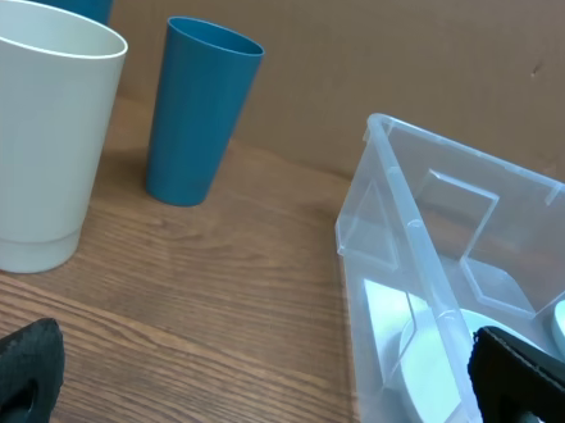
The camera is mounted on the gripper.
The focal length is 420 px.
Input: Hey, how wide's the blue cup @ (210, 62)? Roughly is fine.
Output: Around 0.07 m.
